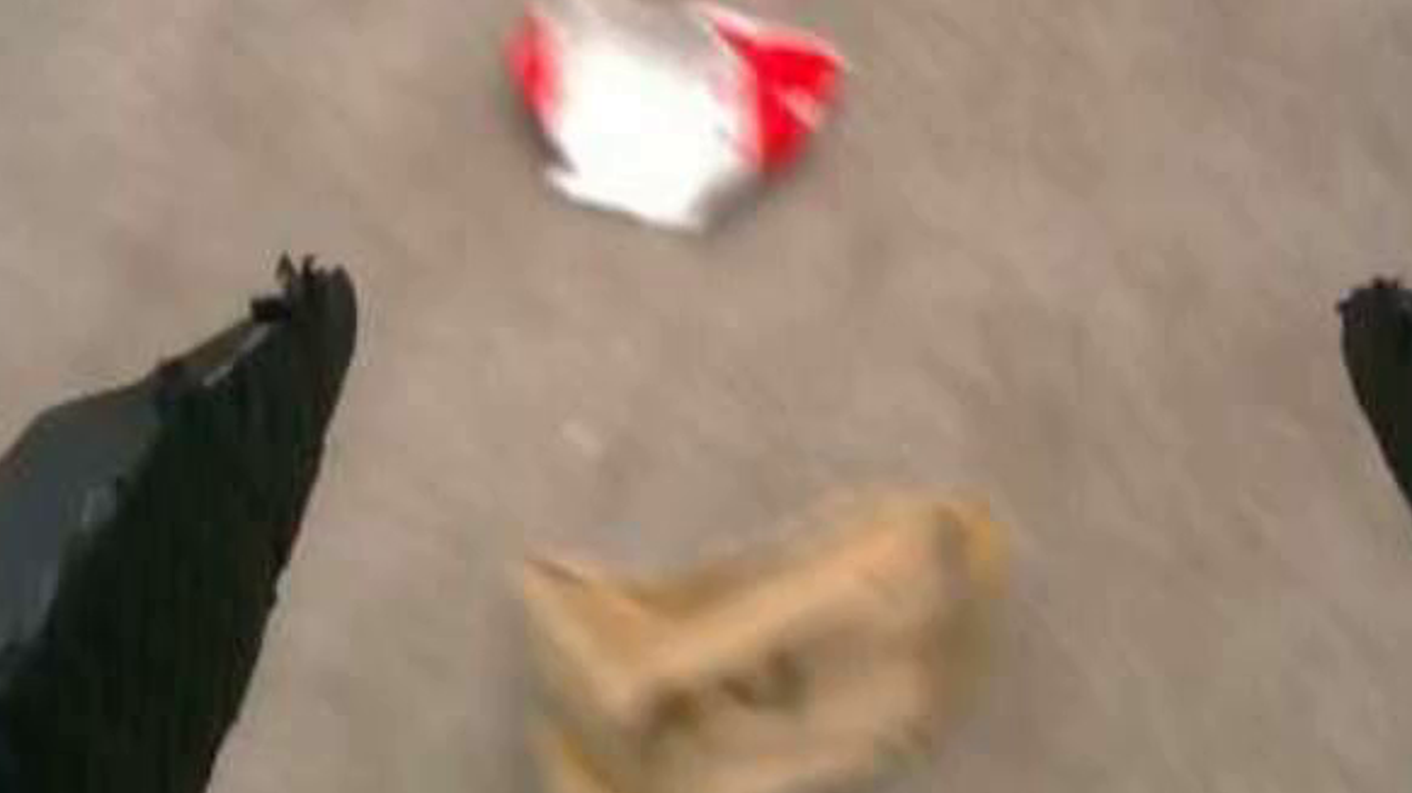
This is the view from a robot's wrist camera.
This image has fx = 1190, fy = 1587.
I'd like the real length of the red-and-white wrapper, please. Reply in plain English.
15.2 cm or so.
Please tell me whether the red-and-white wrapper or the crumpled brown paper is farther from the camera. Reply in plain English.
The red-and-white wrapper is farther.
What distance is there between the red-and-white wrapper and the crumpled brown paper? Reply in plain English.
Somewhere around 24.6 cm.
